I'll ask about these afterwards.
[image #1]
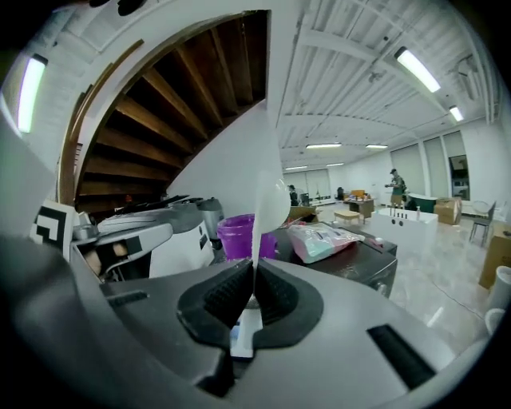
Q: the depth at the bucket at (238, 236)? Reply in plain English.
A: Its depth is about 0.26 m.
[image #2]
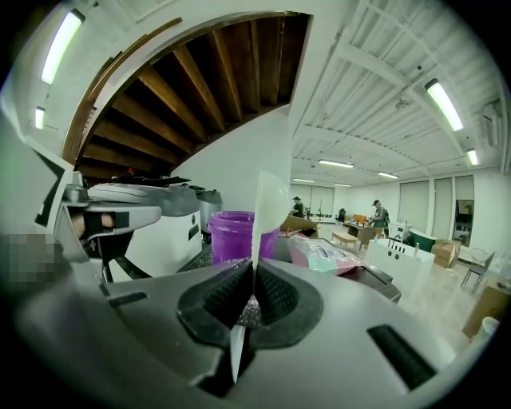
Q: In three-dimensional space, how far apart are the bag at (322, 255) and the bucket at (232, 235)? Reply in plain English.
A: approx 0.25 m
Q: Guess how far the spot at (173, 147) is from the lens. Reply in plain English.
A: Roughly 1.25 m from the viewpoint.
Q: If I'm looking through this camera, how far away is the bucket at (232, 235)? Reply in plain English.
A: Estimated at 0.21 m.
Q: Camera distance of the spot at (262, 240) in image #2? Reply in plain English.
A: It's roughly 0.22 m from the lens.
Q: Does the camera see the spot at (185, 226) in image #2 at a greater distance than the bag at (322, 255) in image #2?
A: Yes.
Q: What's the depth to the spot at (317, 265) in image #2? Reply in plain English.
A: Maybe 0.25 m.
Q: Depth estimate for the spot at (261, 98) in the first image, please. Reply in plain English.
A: 1.43 m, roughly.
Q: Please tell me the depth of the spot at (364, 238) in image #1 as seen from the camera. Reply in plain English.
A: Its depth is about 0.36 m.
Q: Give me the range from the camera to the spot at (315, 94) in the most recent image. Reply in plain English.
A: Estimated at 1.08 m.
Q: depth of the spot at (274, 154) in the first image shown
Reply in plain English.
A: I'd say 1.68 m.
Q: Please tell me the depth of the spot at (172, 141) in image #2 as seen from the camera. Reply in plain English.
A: 1.10 m from the camera.
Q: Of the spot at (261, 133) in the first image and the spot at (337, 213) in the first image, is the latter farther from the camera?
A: Yes.
